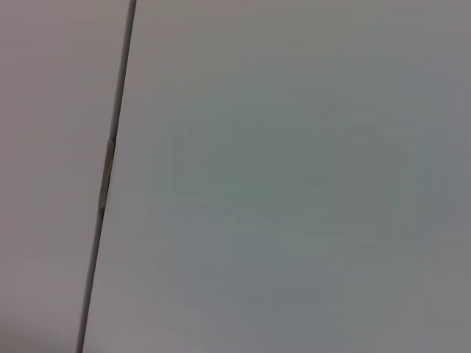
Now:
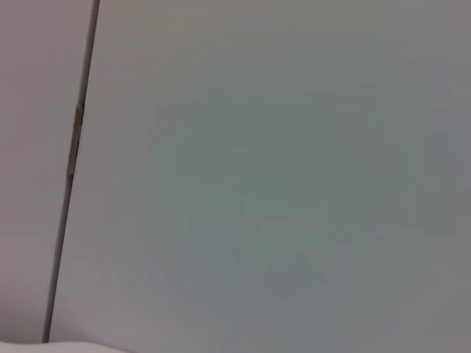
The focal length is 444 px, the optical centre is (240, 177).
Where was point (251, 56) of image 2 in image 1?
[280, 90]
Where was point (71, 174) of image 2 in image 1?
[102, 207]
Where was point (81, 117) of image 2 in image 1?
[112, 152]
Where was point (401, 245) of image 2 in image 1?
[435, 276]
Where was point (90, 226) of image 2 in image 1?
[121, 258]
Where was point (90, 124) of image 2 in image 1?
[121, 159]
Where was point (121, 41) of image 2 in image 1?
[152, 78]
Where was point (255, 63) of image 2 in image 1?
[283, 97]
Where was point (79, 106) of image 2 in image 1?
[110, 141]
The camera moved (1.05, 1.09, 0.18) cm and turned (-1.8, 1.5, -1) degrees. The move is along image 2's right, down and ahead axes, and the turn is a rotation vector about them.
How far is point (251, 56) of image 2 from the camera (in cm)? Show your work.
Same point in image 1: (280, 90)
Lens distortion: small
Corrected for the turn = (280, 90) rotated by (1.8, -1.5, 1) degrees = (270, 76)
Shift in y = 76 - 56 = 20 px
Pixels from centre = 76 - 177 = -101 px
Depth = (focal length · move down - pixels from centre · move ahead) / shift = (444 · 1.09 - (-101) · 0.18) / 20 = (483.96 - (-18.18)) / 20 = 502.14 / 20 = 25.1 cm
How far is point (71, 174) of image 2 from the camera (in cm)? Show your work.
Same point in image 1: (102, 207)
Lens distortion: small
Corrected for the turn = (102, 207) rotated by (1.8, -1.5, 1) degrees = (89, 191)
Shift in x = 89 - 71 = 18 px
Pixels from centre = 89 - 240 = -151 px
Depth = (focal length · move right - pixels from centre · move ahead) / shift = (444 · 1.05 - (-151) · 0.18) / 18 = (466.2 - (-27.18)) / 18 = 493.38 / 18 = 27.4 cm
